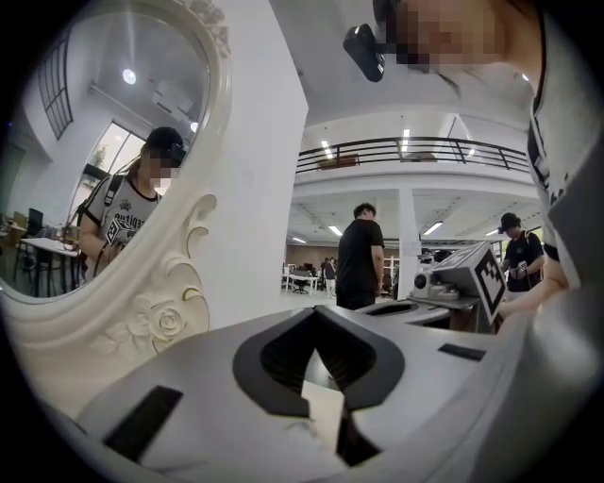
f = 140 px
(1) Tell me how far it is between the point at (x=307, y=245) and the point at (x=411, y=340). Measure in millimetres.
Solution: Just about 4049 mm.
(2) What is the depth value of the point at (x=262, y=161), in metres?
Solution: It's 0.403 m away.
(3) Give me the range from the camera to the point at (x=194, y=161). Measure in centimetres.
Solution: That's 18.2 cm.
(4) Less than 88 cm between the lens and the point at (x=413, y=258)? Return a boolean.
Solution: False
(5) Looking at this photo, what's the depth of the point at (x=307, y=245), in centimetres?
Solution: The camera is 409.8 cm from the point at (x=307, y=245).
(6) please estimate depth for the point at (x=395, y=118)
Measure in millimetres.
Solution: Its depth is about 1870 mm.
